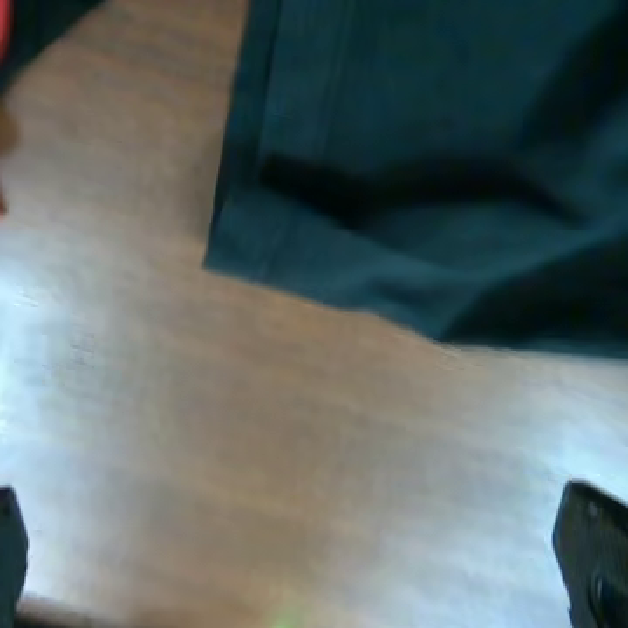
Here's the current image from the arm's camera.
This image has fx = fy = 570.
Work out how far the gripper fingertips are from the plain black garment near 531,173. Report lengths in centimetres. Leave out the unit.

15.2

